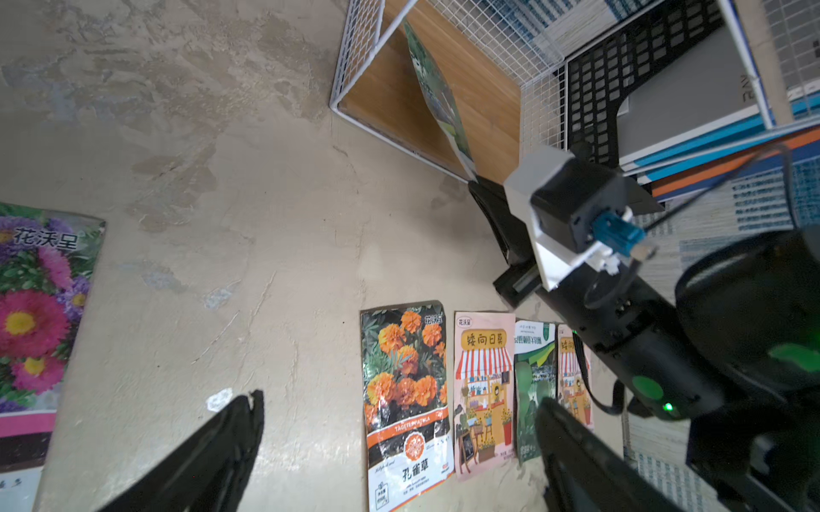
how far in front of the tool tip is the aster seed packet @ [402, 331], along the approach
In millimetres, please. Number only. 167
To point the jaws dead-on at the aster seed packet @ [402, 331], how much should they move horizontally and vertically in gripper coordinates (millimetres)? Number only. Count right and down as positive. 6, 118
